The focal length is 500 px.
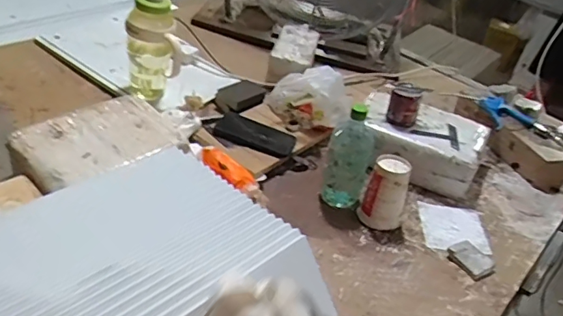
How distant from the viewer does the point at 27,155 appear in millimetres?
816

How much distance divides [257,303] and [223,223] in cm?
26.0

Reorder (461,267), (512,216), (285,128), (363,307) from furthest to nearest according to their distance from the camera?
(285,128), (512,216), (461,267), (363,307)

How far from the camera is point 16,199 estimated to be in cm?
76.2

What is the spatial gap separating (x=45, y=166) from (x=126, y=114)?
193mm

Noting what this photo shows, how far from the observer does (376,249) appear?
0.888 m

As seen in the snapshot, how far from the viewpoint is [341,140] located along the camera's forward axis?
91.4cm

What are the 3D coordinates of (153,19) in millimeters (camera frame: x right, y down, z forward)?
(-268, -291, 1046)

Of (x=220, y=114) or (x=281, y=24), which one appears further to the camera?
(x=281, y=24)

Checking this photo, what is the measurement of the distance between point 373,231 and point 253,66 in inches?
27.58

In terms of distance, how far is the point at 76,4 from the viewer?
1753 mm

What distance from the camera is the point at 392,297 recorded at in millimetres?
800

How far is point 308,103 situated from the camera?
1.115 metres

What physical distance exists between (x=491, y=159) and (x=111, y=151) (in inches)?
32.86

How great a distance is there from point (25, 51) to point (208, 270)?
831mm

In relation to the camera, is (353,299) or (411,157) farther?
(411,157)

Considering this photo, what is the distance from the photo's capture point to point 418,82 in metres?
1.436

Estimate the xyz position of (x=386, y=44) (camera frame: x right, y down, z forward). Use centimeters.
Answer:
(31.2, -34.0, 150.3)

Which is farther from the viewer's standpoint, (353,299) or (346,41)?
(346,41)

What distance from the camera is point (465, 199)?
1029mm

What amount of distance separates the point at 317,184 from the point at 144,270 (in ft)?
1.495

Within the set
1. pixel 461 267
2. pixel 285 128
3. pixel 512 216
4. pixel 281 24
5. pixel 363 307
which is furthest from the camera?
pixel 281 24

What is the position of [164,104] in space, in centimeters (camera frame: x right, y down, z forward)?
(-27.3, -12.5, 116.4)
